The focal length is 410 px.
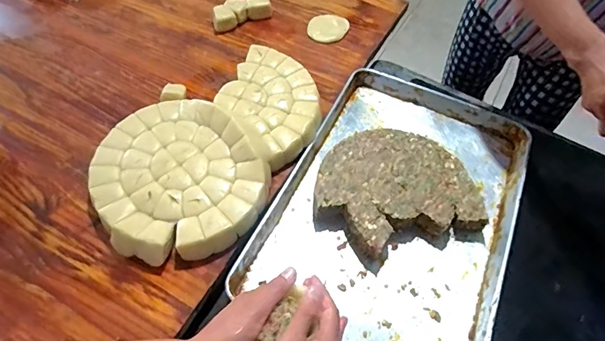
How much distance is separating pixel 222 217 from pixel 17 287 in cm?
34.5

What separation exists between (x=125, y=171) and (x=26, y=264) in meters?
0.218

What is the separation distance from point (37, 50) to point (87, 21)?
0.460 ft

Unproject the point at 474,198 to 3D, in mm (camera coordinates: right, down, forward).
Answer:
(319, 52, 764)

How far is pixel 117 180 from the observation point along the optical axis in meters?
0.720

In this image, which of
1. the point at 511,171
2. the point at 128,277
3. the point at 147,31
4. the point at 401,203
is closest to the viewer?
the point at 128,277

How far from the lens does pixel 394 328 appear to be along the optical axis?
0.674 meters

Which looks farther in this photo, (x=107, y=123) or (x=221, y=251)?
(x=107, y=123)

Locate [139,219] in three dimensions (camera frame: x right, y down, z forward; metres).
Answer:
(-0.276, 0.083, 0.688)

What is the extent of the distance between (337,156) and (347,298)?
0.859 ft

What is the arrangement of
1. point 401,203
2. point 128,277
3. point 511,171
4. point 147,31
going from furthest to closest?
point 147,31
point 511,171
point 401,203
point 128,277

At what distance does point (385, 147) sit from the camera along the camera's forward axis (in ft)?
2.687

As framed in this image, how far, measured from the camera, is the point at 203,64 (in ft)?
3.262

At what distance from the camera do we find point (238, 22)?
1.038 metres

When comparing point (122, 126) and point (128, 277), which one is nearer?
point (128, 277)

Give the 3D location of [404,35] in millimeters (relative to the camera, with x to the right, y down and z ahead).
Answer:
(571, -757, 2291)

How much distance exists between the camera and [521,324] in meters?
0.687

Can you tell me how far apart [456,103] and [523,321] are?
46.6 cm

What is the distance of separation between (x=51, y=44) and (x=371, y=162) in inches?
32.91

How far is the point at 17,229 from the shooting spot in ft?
2.382

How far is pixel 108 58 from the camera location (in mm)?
977

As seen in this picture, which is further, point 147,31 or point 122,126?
point 147,31

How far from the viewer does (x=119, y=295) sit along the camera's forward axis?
25.66 inches
